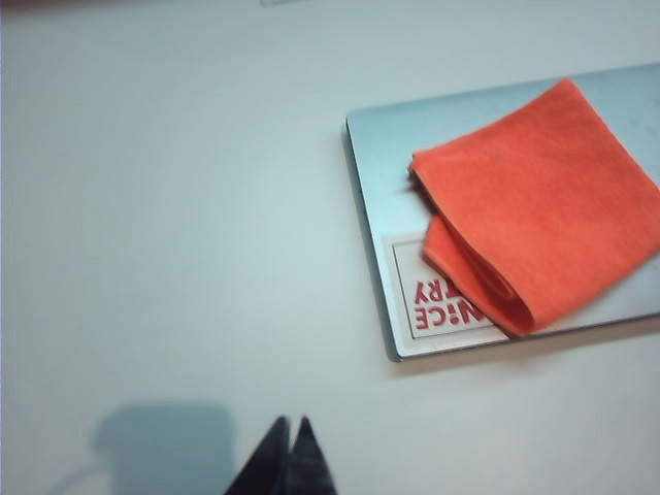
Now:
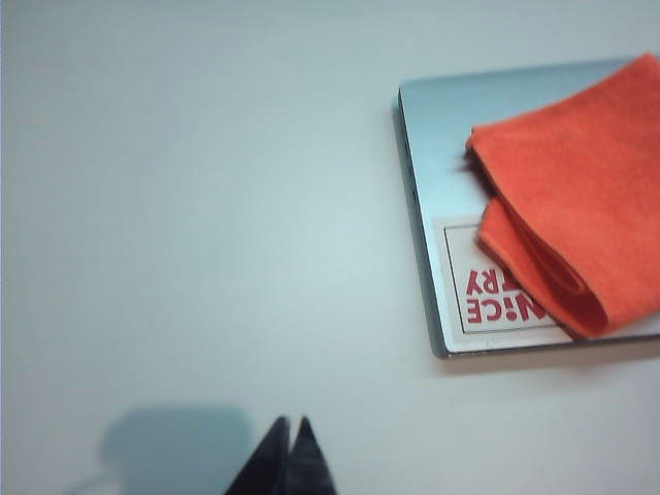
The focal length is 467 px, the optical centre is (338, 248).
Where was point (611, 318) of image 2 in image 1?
[537, 318]
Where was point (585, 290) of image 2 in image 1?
[514, 295]
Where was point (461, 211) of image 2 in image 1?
[407, 228]
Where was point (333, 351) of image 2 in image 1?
[297, 363]
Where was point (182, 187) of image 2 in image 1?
[148, 217]
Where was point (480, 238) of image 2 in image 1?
[424, 253]
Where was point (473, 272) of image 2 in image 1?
[420, 283]
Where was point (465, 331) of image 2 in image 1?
[414, 337]
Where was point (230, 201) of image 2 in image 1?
[195, 229]
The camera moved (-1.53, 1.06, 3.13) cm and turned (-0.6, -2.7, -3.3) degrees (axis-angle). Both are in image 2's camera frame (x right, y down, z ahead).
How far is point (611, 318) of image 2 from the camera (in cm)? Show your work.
Same point in image 1: (537, 318)
Lens distortion: small
Without the rotation = (537, 318) rotated by (0.6, 2.7, 3.3) degrees = (559, 327)
Shift in x = 559 - 611 = -52 px
Pixels from centre = 559 - 338 = 221 px
Depth = (focal length × move right - pixels from centre × move ahead) / shift = (467 × (-1.53) - 221 × 3.13) / (-52) = (-714.51 - 691.73) / (-52) = -1406.24 / (-52) = 27.0 cm
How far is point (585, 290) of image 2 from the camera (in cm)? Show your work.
Same point in image 1: (514, 295)
Lens distortion: small
Without the rotation = (514, 295) rotated by (0.6, 2.7, 3.3) degrees = (536, 302)
Shift in x = 536 - 585 = -49 px
Pixels from centre = 536 - 338 = 198 px
Depth = (focal length × move right - pixels from centre × move ahead) / shift = (467 × (-1.53) - 198 × 3.13) / (-49) = (-714.51 - 619.74) / (-49) = -1334.25 / (-49) = 27.2 cm
